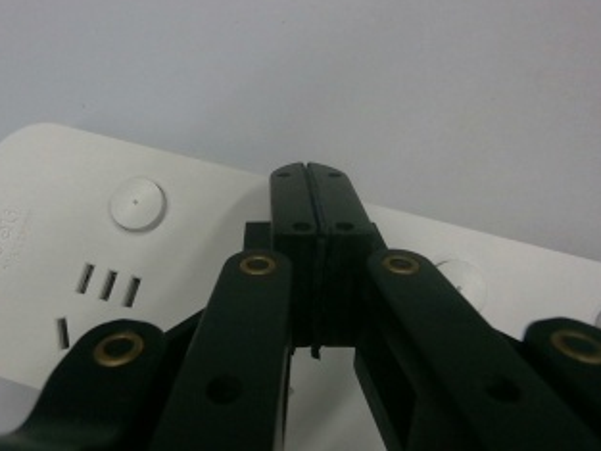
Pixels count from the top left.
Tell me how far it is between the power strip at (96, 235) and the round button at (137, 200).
1.4 centimeters.
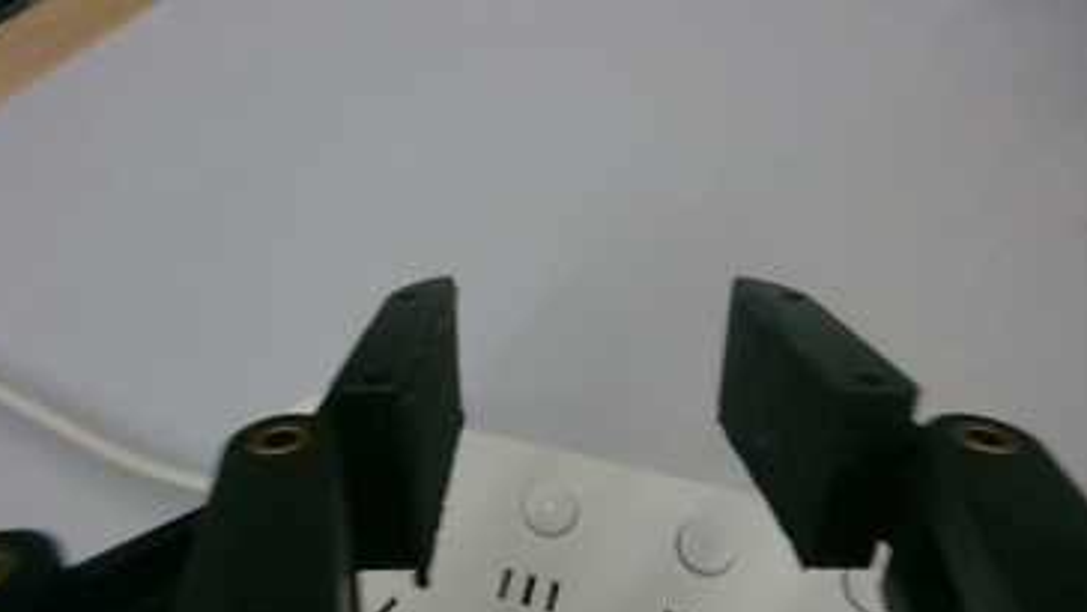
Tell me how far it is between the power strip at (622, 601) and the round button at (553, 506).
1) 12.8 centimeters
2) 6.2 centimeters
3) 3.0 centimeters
3)
